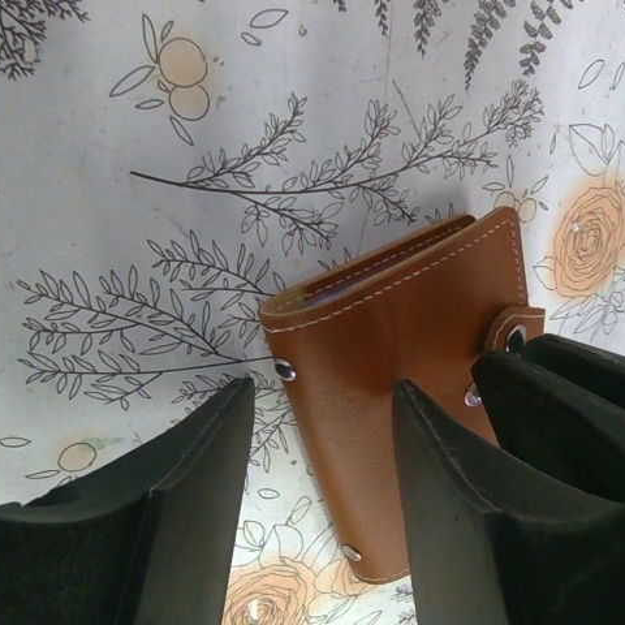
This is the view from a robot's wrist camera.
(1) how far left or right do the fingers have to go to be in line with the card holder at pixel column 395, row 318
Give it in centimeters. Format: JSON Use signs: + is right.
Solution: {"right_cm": 1.9}
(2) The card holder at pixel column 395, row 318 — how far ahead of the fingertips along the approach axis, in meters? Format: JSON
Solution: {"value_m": 0.011}
